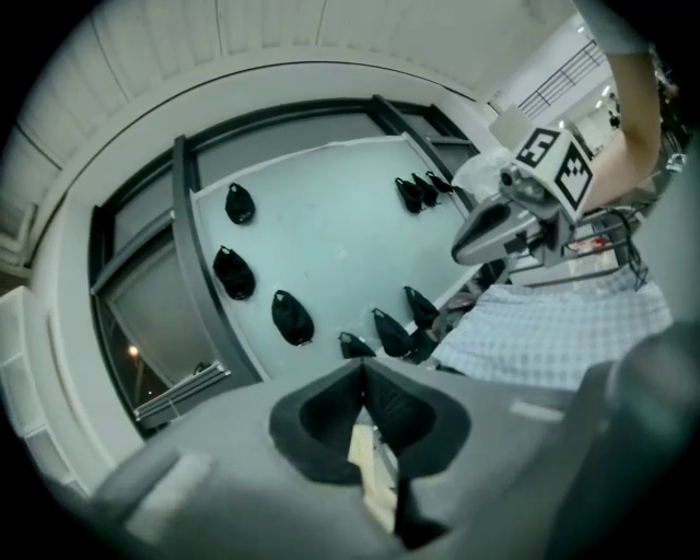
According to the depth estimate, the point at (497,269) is 105.6 centimeters from the camera.
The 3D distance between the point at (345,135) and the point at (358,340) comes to 142.1 centimeters.
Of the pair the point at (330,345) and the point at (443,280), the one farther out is the point at (443,280).
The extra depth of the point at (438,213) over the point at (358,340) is 32.3 centimeters.
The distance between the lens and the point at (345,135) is 104.2 centimeters.
